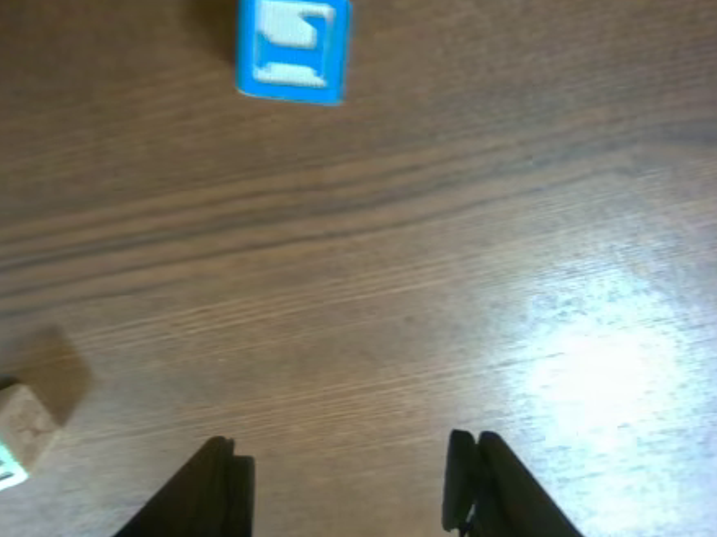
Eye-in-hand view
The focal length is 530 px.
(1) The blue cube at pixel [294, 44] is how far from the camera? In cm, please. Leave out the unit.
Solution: 15.9
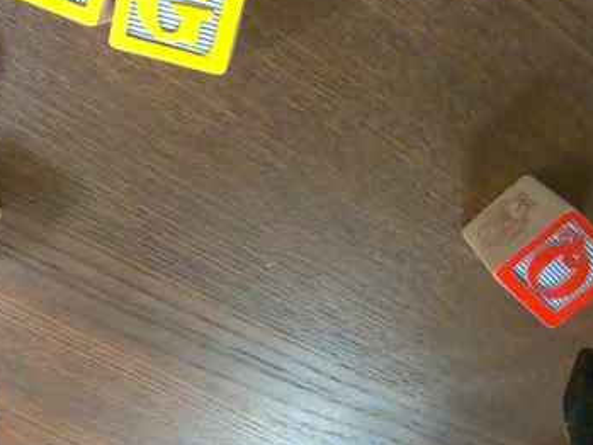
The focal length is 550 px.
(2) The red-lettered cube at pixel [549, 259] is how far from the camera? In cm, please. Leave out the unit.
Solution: 17.0
